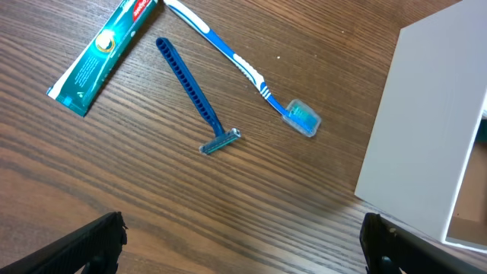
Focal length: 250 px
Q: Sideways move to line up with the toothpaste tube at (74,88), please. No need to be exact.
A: About 15 centimetres to the left.
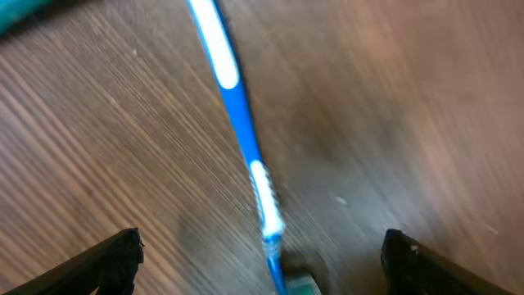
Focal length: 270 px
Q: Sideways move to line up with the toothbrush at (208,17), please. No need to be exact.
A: About 2 centimetres to the left.
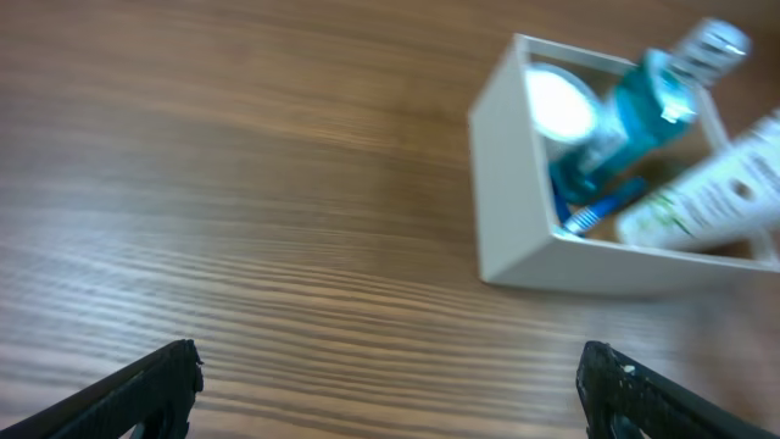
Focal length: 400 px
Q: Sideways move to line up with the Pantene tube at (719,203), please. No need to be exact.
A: About 23 centimetres to the right.
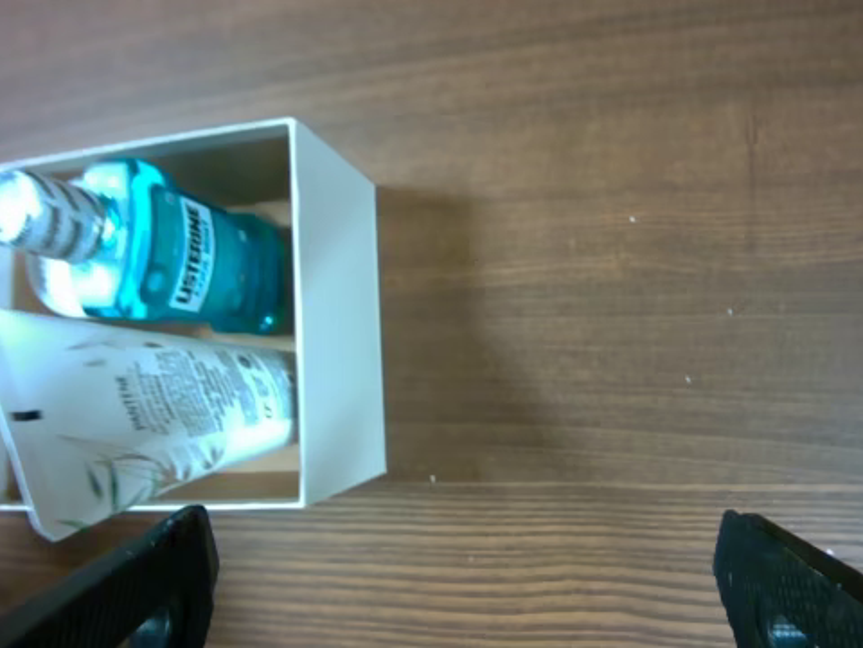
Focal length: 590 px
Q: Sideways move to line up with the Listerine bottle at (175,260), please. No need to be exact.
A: About 15 centimetres to the left.
